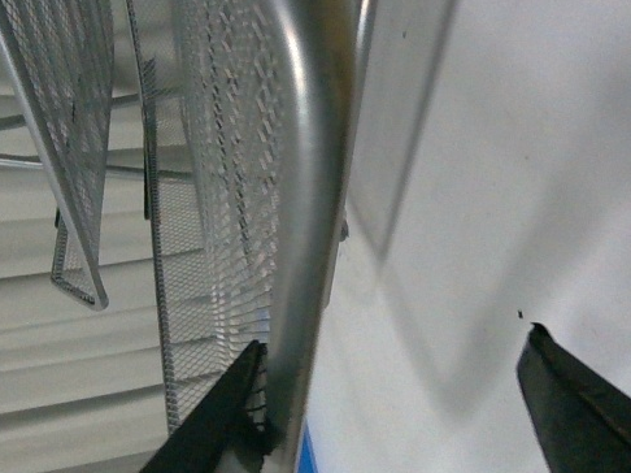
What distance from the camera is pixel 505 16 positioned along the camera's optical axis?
0.148 meters

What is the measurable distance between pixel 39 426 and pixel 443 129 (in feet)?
3.053

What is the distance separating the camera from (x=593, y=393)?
0.259 ft

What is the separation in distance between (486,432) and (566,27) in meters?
0.143

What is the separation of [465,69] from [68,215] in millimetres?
170

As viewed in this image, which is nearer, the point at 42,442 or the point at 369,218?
the point at 369,218

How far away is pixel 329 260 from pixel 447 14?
5.39 inches

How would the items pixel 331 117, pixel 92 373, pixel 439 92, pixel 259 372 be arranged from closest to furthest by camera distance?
pixel 331 117 → pixel 259 372 → pixel 439 92 → pixel 92 373

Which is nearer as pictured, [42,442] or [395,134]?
[395,134]

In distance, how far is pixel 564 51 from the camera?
13.1cm

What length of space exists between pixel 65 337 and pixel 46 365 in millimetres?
64

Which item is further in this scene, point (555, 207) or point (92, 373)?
point (92, 373)

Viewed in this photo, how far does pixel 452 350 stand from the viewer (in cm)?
21.0

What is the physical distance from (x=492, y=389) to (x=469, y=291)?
3.6 cm

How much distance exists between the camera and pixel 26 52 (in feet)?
0.608

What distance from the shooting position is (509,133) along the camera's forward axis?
0.155 m

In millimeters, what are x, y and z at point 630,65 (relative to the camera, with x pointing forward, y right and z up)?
(111, 70, 38)

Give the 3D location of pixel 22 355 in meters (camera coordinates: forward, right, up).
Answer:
(0.785, -0.439, -0.178)

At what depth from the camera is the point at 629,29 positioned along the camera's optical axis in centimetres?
11.0

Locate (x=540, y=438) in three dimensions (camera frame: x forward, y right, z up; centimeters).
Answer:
(9.3, 4.1, -3.7)

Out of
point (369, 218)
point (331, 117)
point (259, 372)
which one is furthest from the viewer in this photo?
point (369, 218)

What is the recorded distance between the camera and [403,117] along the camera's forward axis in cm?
22.3

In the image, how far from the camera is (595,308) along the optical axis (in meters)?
0.132
